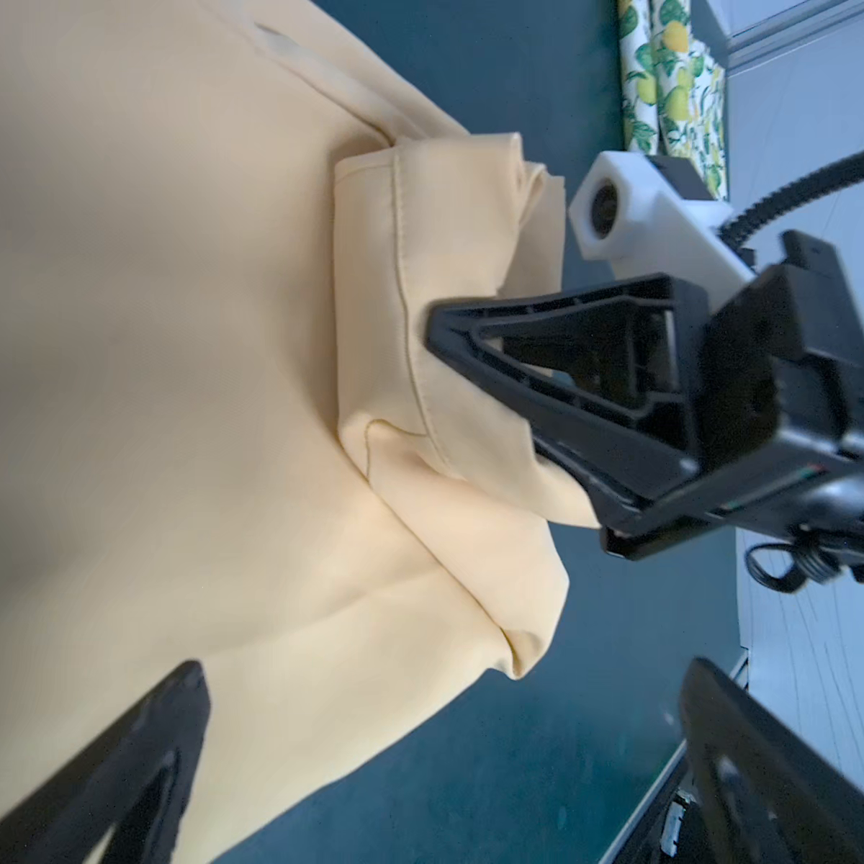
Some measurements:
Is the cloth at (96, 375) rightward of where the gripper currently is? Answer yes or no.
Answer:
no
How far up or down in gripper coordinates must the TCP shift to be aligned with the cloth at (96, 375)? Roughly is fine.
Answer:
up by 4 cm
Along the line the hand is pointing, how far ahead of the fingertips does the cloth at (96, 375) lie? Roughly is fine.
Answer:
5 cm
